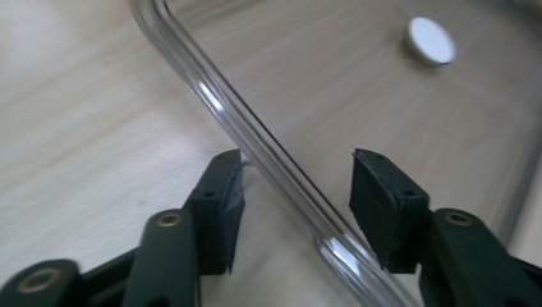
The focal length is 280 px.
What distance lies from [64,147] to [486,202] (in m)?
0.197

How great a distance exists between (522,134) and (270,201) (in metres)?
0.180

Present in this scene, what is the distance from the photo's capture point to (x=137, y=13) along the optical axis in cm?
13.1

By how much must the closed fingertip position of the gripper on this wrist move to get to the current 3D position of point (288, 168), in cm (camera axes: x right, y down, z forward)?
(-0.3, 0.0, 0.8)

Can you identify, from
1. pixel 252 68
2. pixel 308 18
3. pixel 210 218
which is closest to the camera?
pixel 210 218

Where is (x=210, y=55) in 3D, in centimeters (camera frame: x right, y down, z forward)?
(-2.9, -4.7, 13.3)

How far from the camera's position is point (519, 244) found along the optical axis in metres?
0.134

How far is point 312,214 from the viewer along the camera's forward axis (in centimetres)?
11.5

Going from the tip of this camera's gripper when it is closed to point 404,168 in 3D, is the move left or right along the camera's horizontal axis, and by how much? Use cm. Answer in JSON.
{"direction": "right", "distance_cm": 5.5}

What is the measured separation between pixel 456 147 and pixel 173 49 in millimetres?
161

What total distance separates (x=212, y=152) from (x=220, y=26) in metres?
0.071

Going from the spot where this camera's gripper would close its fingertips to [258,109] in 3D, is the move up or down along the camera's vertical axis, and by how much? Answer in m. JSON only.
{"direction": "up", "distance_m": 0.027}

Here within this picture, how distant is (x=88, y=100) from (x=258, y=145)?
0.229ft

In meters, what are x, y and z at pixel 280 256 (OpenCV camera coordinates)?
(0.004, 0.039, 0.105)

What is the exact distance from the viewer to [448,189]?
5.55 inches

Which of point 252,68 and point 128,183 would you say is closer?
point 128,183

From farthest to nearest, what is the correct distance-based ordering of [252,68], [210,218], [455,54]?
[455,54] → [252,68] → [210,218]

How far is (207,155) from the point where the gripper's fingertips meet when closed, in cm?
3.6

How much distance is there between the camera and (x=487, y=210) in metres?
0.140

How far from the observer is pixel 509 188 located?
15.6cm

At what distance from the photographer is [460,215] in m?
0.062

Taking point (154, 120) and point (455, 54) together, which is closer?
point (154, 120)

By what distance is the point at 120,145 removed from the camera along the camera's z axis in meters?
0.105

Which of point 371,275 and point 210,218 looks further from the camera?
point 371,275

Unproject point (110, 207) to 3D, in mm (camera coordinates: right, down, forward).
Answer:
(-55, 19, 95)

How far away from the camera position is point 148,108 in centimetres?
11.4

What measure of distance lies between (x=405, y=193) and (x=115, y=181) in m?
0.094
